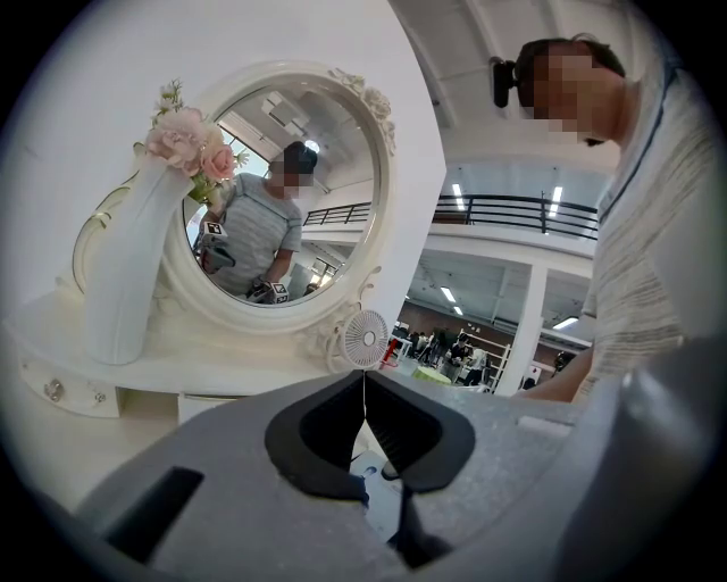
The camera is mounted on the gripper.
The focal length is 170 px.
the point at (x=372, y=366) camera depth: 0.43 metres.
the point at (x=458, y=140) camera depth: 2.91 metres.
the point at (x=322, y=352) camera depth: 0.44 metres.
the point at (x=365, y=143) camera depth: 0.44 metres.
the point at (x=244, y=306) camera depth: 0.29 metres.
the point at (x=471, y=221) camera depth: 2.69 metres.
